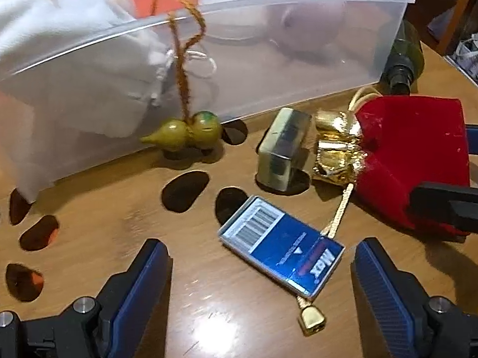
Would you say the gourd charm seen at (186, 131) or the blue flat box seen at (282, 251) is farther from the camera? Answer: the gourd charm
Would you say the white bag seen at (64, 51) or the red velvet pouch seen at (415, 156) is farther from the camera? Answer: the red velvet pouch
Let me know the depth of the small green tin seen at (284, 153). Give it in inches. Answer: ~5.4 inches
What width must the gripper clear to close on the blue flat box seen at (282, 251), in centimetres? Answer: ~2.7 centimetres
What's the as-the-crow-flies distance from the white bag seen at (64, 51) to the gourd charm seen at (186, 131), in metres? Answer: ~0.071 metres
